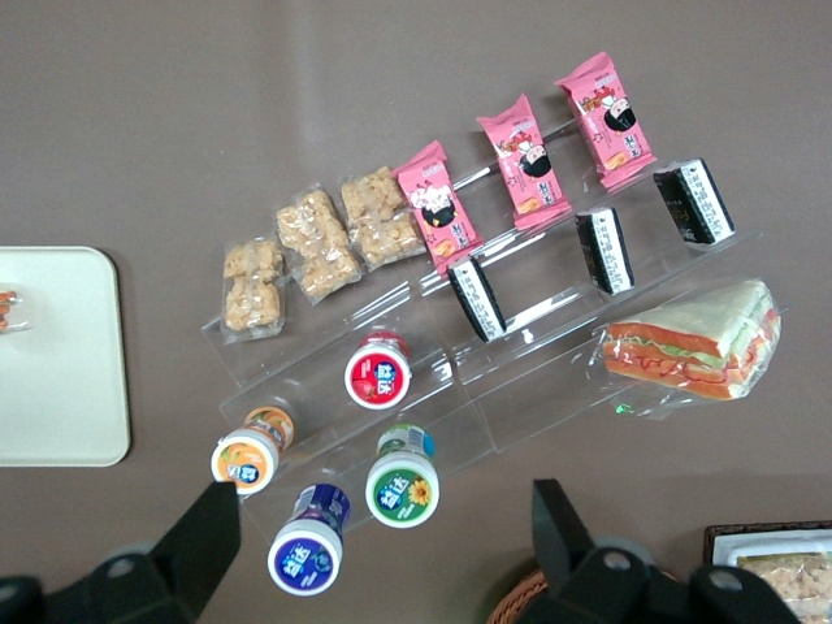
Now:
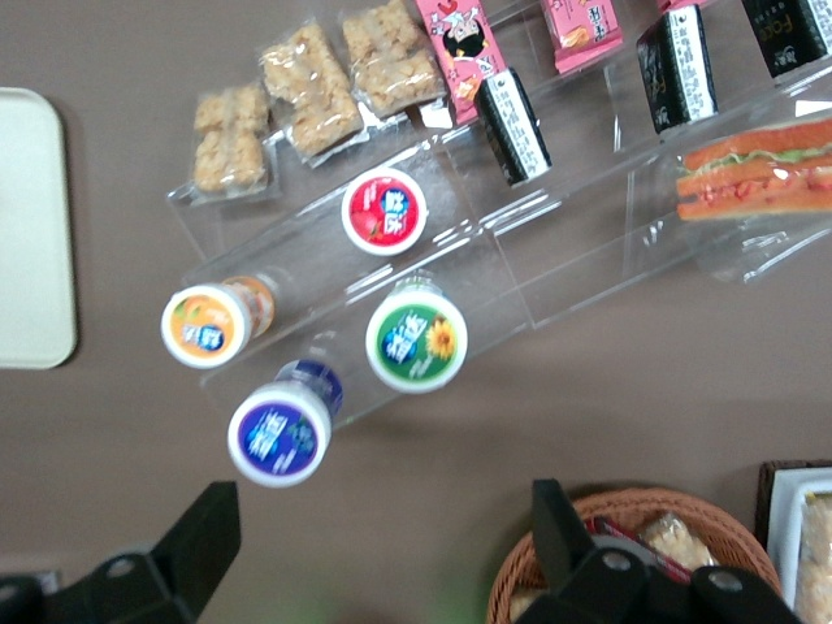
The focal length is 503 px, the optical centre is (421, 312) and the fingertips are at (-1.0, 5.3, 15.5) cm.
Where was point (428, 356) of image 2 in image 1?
[410, 505]
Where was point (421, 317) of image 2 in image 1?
[405, 479]
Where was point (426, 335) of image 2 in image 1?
[408, 490]
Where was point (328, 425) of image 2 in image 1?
[340, 548]
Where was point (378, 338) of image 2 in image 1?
[374, 492]
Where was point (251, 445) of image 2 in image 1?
[285, 568]
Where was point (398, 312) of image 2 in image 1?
[388, 474]
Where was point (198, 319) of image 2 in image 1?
[238, 460]
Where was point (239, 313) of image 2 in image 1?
[269, 454]
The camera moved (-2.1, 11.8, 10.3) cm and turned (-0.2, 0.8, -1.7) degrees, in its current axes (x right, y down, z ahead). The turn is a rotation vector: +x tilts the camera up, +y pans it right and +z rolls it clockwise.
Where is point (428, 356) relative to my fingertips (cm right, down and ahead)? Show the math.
Match in image 1: (410, 505)
Lens distortion: small
With the camera's turn undone = (410, 505) rotated by (0.2, -0.8, 1.7) degrees = (397, 503)
Shift in y = 503 − 356 = 147 px
Pixels from centre = 503 − 312 = 191 px
Depth = (focal length × move down − pixels from centre × move ahead) / shift = (503 × 11.8 − 191 × 10.3) / 147 = (5935.4 − 1967.3) / 147 = 3968.1 / 147 = 27.0 cm
Right of the camera = (x − centre x) × depth / focal length = (428 − 421) × 27.0 / 503 = 0.4 cm
Down from the camera = (y − centre y) × depth / focal length = (356 − 312) × 27.0 / 503 = 2.4 cm
From the fingertips = (right, down, depth) − fingertips = (0.4, 2.4, 27.0) − (-1.0, 5.3, 15.5) = (1.4, -2.9, 11.5) cm
Would closing now pinch that exact spot? no
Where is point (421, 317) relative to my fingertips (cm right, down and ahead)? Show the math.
Match in image 1: (405, 479)
Lens distortion: small
With the camera's turn undone = (405, 479) rotated by (0.2, -0.8, 1.7) degrees = (393, 477)
Shift in y = 477 − 317 = 160 px
Pixels from centre = 477 − 312 = 165 px
Depth = (focal length × move down − pixels from centre × move ahead) / shift = (503 × 11.8 − 165 × 10.3) / 160 = (5935.4 − 1699.5) / 160 = 4235.9 / 160 = 26.5 cm
Right of the camera = (x − centre x) × depth / focal length = (421 − 421) × 26.5 / 503 = 0.0 cm
Down from the camera = (y − centre y) × depth / focal length = (317 − 312) × 26.5 / 503 = 0.3 cm
From the fingertips = (right, down, depth) − fingertips = (0.0, 0.3, 26.5) − (-1.0, 5.3, 15.5) = (1.0, -5.0, 11.0) cm
Would closing now pinch that exact spot? no
